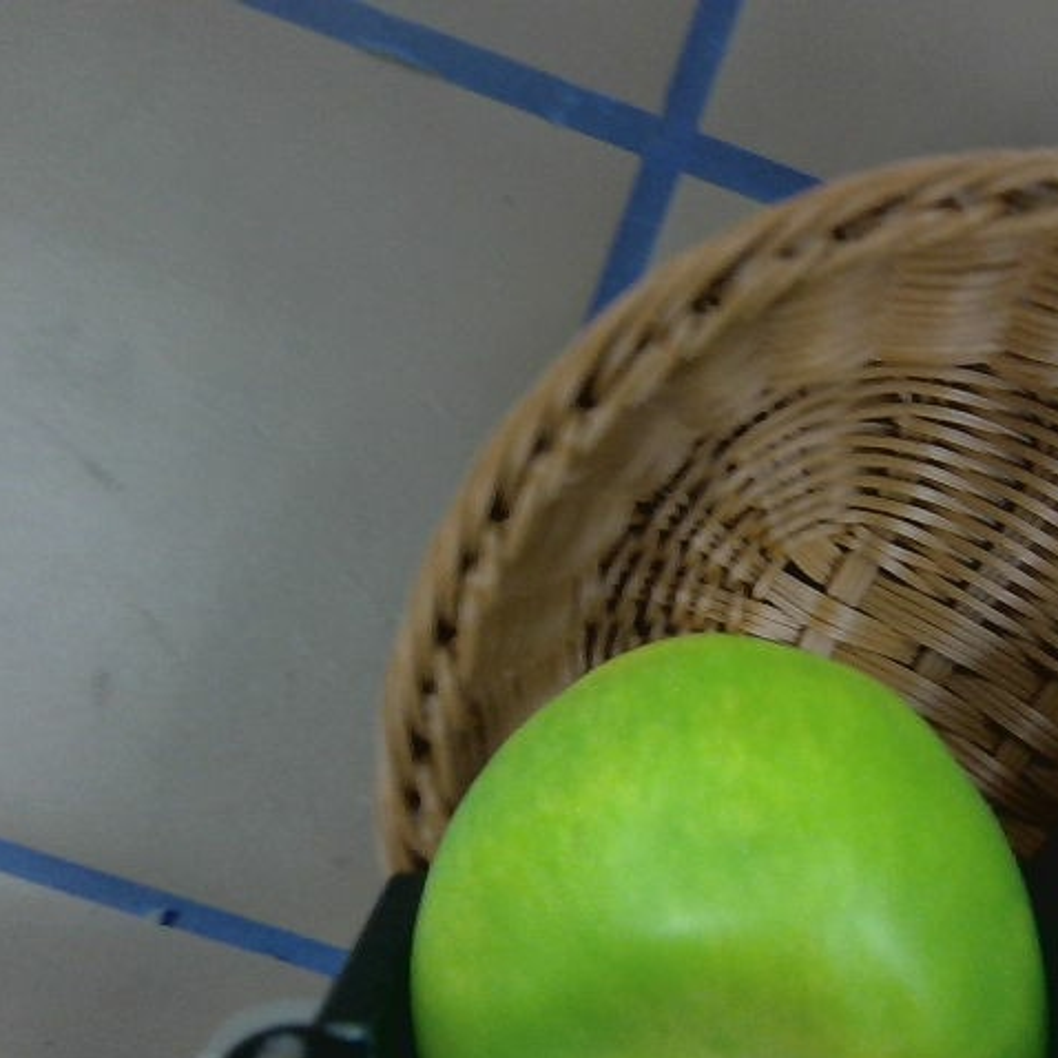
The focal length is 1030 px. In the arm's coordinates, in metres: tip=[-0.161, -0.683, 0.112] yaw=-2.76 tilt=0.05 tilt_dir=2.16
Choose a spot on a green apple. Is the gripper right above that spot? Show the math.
Green apple: pixel (727, 866)
Spot straight below the gripper: (713, 901)
Offset right in the picture ≈ 0.000 m
Offset up in the picture ≈ 0.019 m
Picture right, in the arm's axes = (cos(yaw), sin(yaw)) = (cos(-2.76), sin(-2.76)) = (-0.928, -0.372)
Picture up, in the arm's axes = (-sin(yaw), cos(yaw)) = (0.372, -0.928)
Move = offset right × picture right + offset up × picture up = 0.000 × (-0.928, -0.372) + 0.019 × (0.372, -0.928) = (0.007, -0.018) m
Goal = tip + move = (-0.161, -0.683) + (0.007, -0.018) = (-0.154, -0.701) m
Distance to move = √(0.007² + (-0.018)²) = 0.019 m
Lined up (within 0.02 m)? 0.019 < 0.02, so yes
